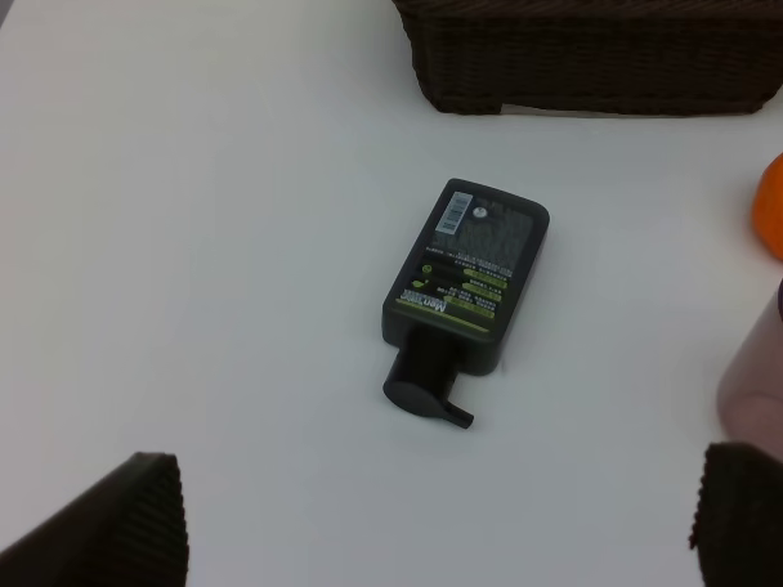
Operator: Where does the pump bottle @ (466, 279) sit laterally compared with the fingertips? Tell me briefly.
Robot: 0.9 in to the right.
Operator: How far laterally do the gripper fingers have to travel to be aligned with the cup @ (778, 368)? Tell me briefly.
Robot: Something like 6.1 in to the right.
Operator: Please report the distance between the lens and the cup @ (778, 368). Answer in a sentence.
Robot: I'd say 13.7 in.
